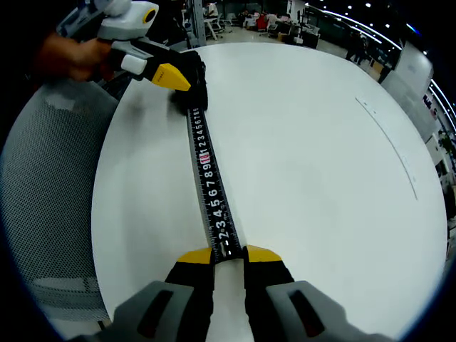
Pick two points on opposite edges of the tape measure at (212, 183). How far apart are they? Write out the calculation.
Physical size ≈ 2.4 cm
Edges: (197, 188), (221, 181)
Size in the image = √((221 - 197)² + (188 - 181)²) = 25 px
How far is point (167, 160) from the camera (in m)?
0.173
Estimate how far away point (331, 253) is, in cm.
11.7
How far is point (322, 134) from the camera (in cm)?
18.8
